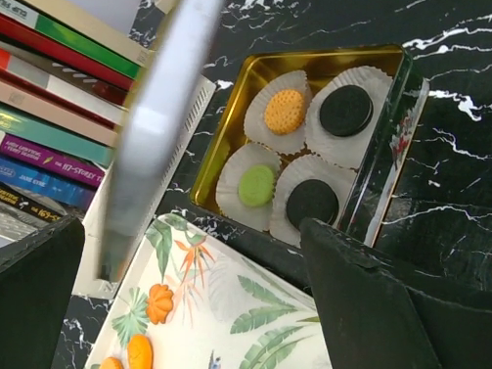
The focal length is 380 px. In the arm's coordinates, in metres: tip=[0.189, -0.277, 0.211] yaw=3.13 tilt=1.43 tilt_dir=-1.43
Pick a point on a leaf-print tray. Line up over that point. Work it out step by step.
Leaf-print tray: at (240, 340)
Where the gripper would land: (390, 297)
Offset right in the picture ≈ -0.138 m
Offset up in the picture ≈ -0.021 m
Picture right, in the arm's axes = (cos(yaw), sin(yaw)) = (cos(3.13), sin(3.13)) = (-1.000, 0.012)
Picture up, in the arm's axes = (-sin(yaw), cos(yaw)) = (-0.012, -1.000)
Move = offset right × picture right + offset up × picture up = -0.138 × (-1.000, 0.012) + (-0.021) × (-0.012, -1.000) = (0.138, 0.019) m
New position = tip + move = (0.189, -0.277) + (0.138, 0.019) = (0.327, -0.258) m
Distance to move = √(0.138² + 0.019²) = 0.139 m
Already lined up (within 0.02 m)? 0.139 ≥ 0.02, so no
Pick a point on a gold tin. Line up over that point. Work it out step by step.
Gold tin: at (323, 66)
Where the gripper would land: (390, 297)
Offset right in the picture ≈ -0.003 m
Offset up in the picture ≈ 0.205 m
Picture right, in the arm's axes = (cos(yaw), sin(yaw)) = (cos(3.13), sin(3.13)) = (-1.000, 0.012)
Picture up, in the arm's axes = (-sin(yaw), cos(yaw)) = (-0.012, -1.000)
Move = offset right × picture right + offset up × picture up = -0.003 × (-1.000, 0.012) + 0.205 × (-0.012, -1.000) = (0.001, -0.205) m
New position = tip + move = (0.189, -0.277) + (0.001, -0.205) = (0.190, -0.482) m
Distance to move = √(0.001² + (-0.205)²) = 0.205 m
Already lined up (within 0.02 m)? 0.205 ≥ 0.02, so no
